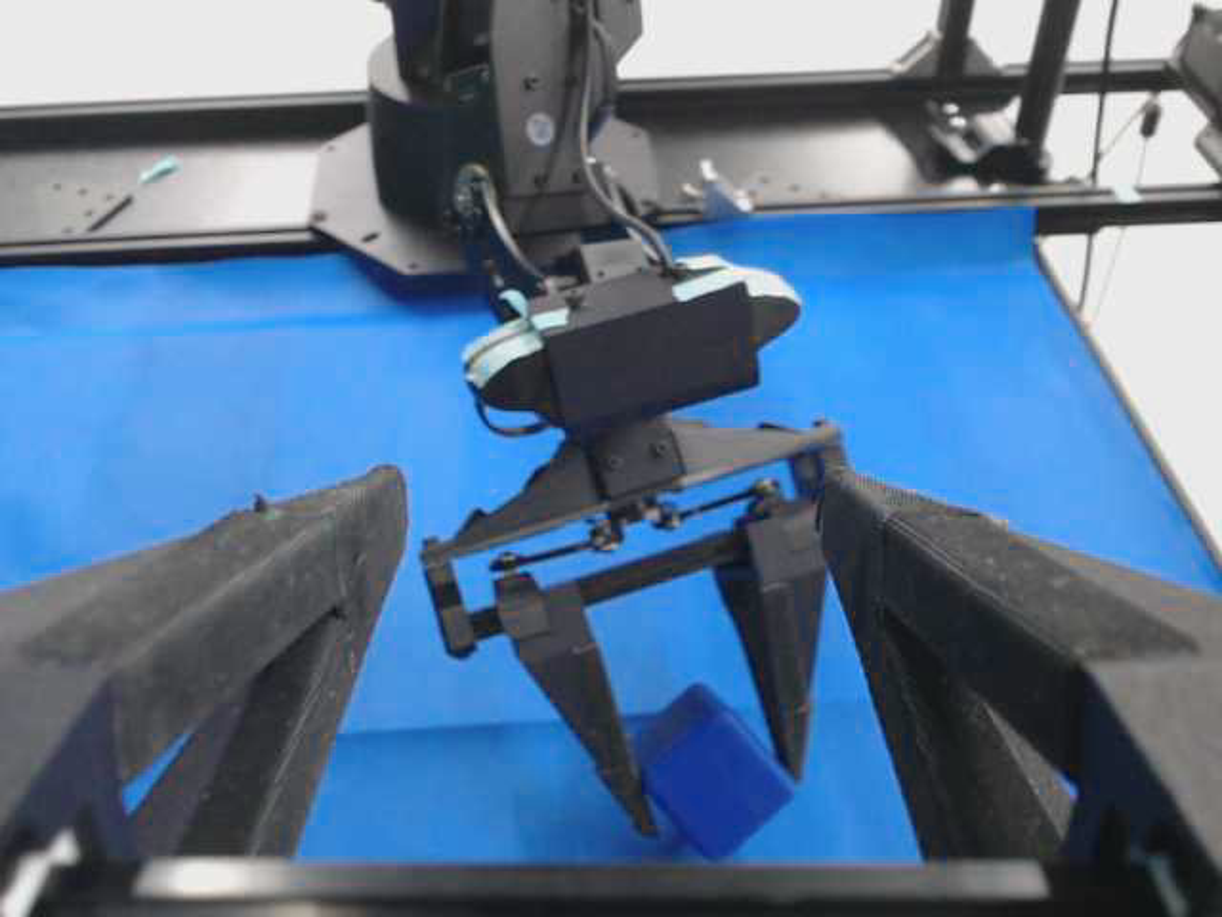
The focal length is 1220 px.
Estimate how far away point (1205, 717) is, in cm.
8.8
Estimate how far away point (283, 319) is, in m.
0.658
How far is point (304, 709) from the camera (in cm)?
13.5
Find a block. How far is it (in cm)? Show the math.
Pixel: (716, 770)
Opposite edges: (657, 716), (759, 827)
Size in pixels = √((759 − 657)² + (827 − 716)²) = 151 px
Physical size ≈ 5.0 cm
Depth = focal length × physical size ÷ size in pixels = 1220 × 5.0 ÷ 151 = 40.4 cm
